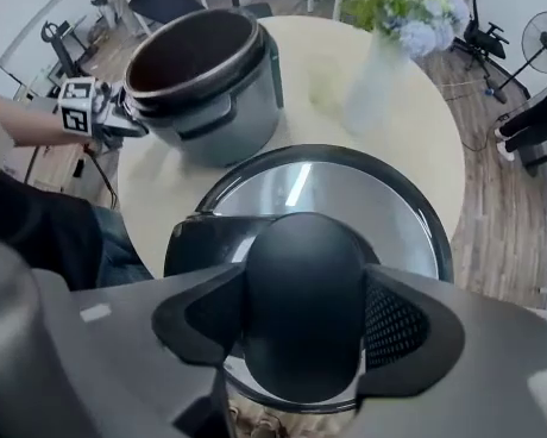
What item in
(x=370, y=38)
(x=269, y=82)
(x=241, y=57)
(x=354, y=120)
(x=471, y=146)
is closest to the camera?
(x=241, y=57)

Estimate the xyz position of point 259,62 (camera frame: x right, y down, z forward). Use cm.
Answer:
(-2.7, -20.4, 18.6)

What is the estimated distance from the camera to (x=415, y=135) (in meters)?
0.34

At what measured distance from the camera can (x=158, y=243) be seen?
413mm

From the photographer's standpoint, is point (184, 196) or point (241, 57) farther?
point (184, 196)

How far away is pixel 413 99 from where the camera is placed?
34.4 cm

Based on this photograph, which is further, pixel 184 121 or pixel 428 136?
pixel 428 136

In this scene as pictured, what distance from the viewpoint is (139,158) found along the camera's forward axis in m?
0.45

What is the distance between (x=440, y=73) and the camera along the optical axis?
3.269ft

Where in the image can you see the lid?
(327, 195)

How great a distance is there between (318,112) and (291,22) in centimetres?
48.2

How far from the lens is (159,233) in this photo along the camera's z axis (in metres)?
0.41

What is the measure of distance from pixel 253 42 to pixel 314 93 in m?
0.28

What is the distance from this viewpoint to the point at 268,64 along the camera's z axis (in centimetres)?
20.5

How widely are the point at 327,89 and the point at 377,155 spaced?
8.85 inches

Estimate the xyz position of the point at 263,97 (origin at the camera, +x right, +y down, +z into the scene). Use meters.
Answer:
(-0.023, -0.192, 0.248)

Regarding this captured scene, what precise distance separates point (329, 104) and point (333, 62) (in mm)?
178

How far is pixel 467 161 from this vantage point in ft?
3.19
